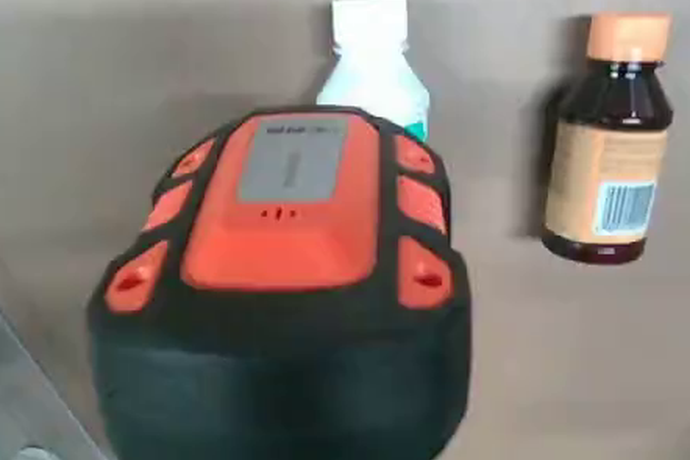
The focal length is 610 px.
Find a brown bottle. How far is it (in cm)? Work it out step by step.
Position in the image: (609, 142)
Edges: (595, 262), (629, 14)
Span in the image = √((629 − 595)² + (262 − 14)²) = 250 px
True span ≈ 9.7 cm
Distance from the camera = focal length × true span / span in the image = 610 × 9.7 / 250 = 23.7 cm
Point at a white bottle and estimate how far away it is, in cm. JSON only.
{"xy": [373, 63], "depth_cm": 22.7}
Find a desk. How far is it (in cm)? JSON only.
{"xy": [77, 38], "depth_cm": 25.6}
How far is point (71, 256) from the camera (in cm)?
30.5
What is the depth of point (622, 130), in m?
0.232
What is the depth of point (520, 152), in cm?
27.7
